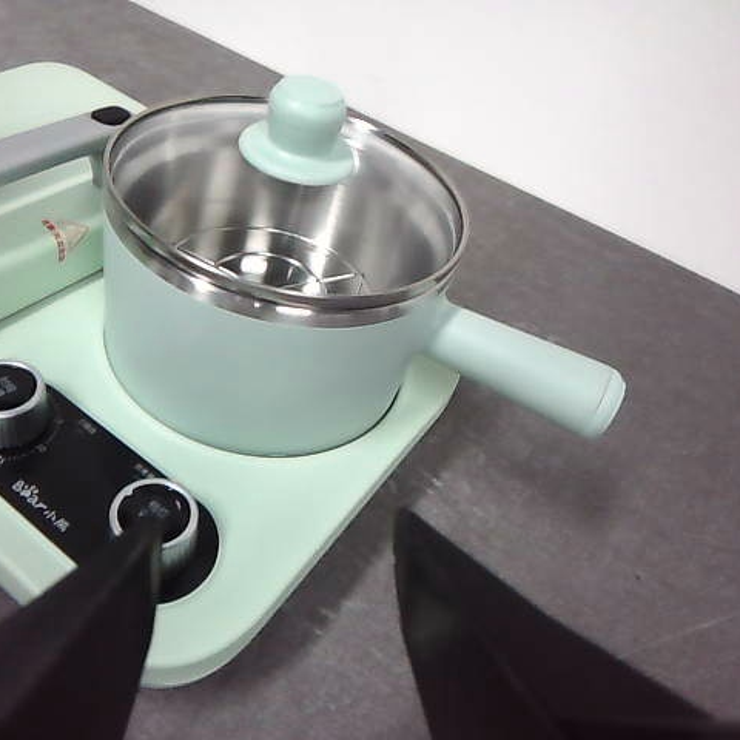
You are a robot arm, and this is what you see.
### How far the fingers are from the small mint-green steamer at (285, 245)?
Around 10.1 inches, I'd say.

